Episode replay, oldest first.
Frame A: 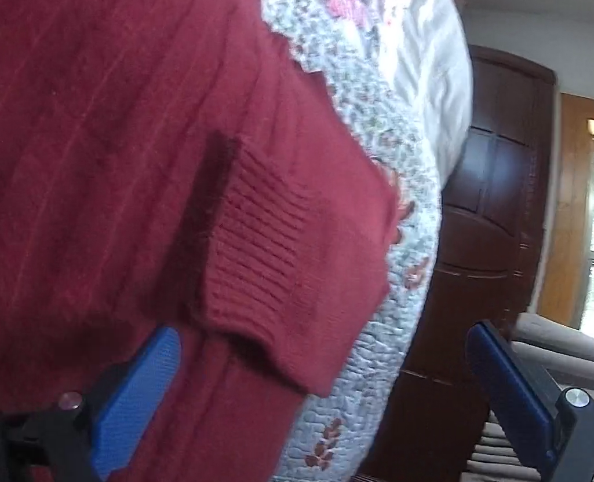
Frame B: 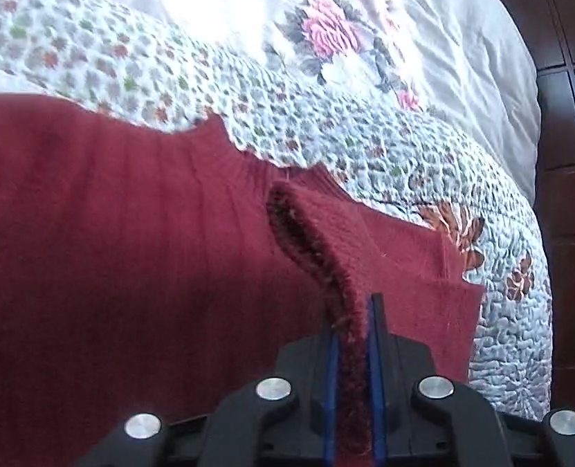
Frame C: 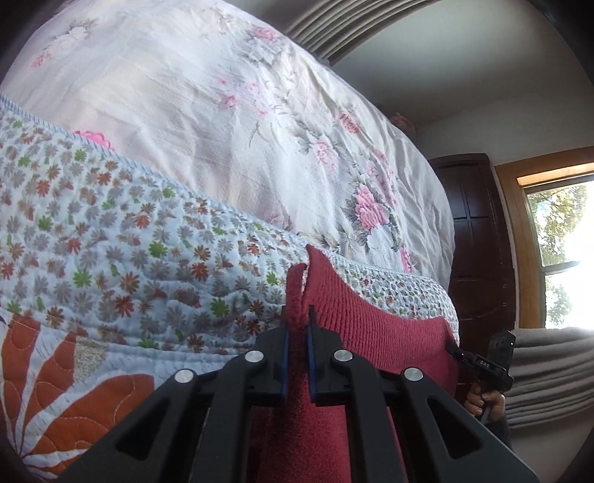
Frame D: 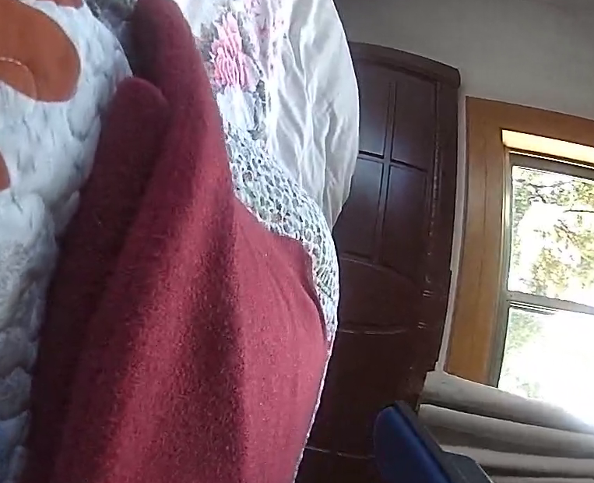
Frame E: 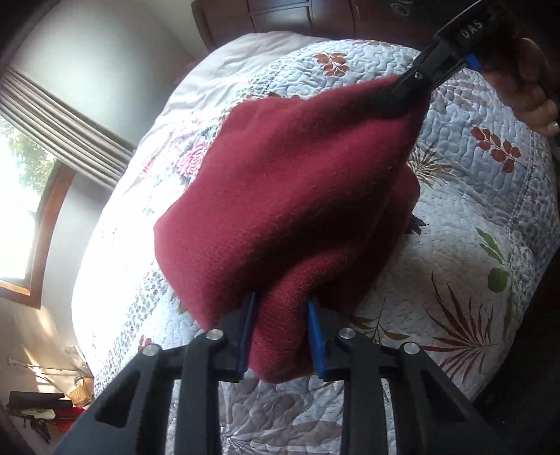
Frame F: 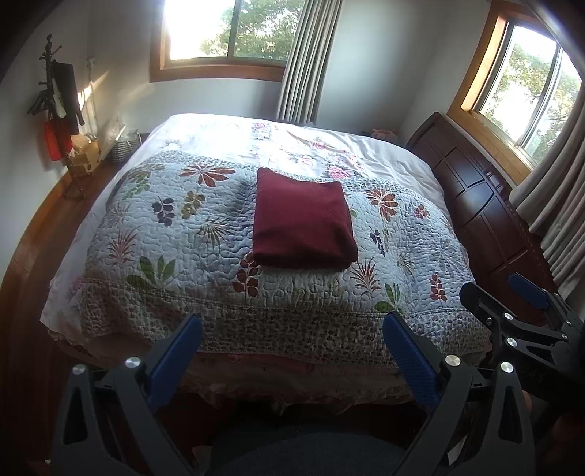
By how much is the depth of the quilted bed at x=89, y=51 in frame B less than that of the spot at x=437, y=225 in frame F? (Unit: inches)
18.6 in
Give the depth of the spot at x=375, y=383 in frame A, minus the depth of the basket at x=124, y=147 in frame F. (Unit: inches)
-46.5 in
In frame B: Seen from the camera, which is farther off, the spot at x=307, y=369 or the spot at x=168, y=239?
the spot at x=168, y=239
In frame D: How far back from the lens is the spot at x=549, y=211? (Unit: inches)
approx. 63.1 in
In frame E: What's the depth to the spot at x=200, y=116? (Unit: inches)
approx. 26.7 in
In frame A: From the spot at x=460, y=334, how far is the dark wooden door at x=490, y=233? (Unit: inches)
approx. 13.5 in
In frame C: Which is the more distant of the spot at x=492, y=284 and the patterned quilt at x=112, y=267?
the spot at x=492, y=284
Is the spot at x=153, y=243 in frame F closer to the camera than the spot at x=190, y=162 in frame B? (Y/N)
N
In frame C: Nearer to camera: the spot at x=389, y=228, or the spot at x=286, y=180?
the spot at x=286, y=180
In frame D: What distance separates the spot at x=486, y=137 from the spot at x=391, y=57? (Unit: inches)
approx. 17.3 in
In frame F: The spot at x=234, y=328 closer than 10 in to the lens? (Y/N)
N
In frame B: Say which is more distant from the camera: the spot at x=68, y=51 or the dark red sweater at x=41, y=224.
the spot at x=68, y=51
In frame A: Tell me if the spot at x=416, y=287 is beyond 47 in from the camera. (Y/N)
N
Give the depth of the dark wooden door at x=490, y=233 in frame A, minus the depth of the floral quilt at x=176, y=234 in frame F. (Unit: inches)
21.5 in
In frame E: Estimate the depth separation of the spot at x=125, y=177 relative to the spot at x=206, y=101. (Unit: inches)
approx. 5.8 in
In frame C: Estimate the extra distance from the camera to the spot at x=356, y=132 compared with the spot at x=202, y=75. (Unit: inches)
approx. 12.3 in
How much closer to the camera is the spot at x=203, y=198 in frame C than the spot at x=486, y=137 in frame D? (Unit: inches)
54.9 in
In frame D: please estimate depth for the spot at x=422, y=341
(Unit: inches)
approx. 53.3 in
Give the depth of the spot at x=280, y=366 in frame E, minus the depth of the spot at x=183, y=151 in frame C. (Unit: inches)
-8.6 in
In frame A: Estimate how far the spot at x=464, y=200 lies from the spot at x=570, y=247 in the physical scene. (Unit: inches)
approx. 17.4 in
